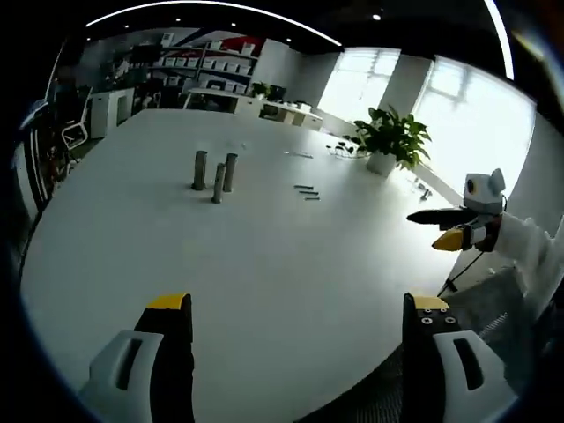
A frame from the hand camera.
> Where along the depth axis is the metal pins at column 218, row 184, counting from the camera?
The metal pins at column 218, row 184 sits about 28.0 centimetres away.
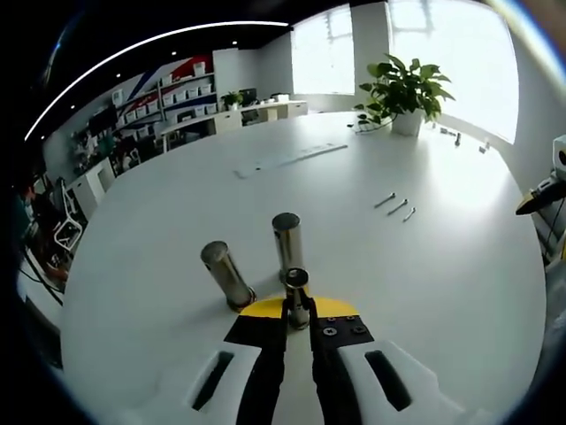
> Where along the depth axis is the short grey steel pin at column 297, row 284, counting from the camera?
The short grey steel pin at column 297, row 284 sits about 9.6 centimetres away.
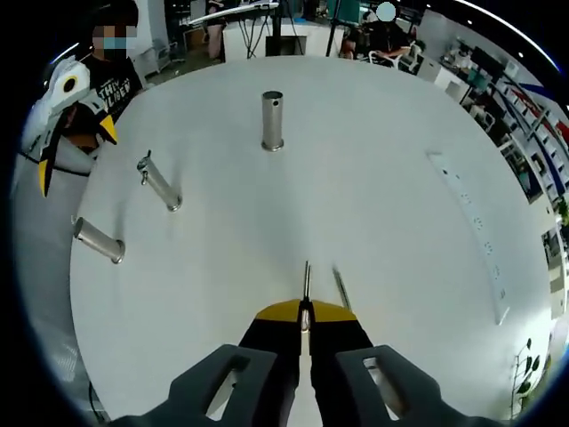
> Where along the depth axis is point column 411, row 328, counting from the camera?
Point column 411, row 328 sits about 12.1 centimetres away.
